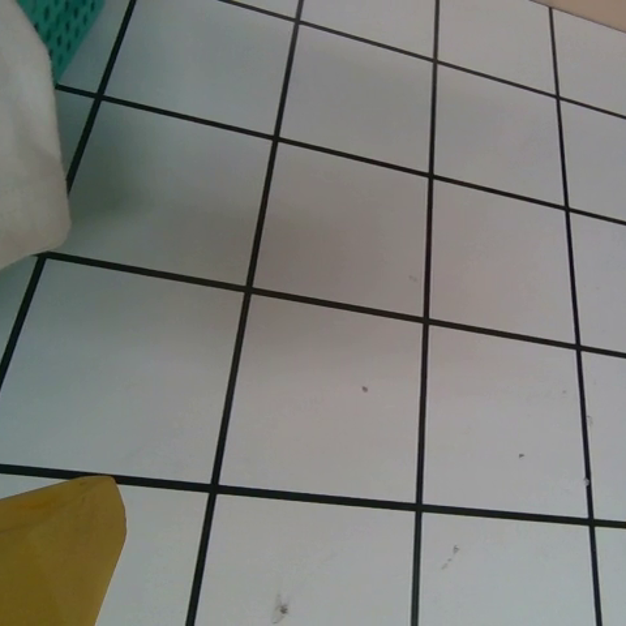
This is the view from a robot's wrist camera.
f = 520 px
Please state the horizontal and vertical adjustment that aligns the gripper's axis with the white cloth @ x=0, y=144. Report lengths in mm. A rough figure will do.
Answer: 118 left, then 49 up
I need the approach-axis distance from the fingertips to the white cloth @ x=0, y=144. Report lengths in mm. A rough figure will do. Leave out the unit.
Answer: 98
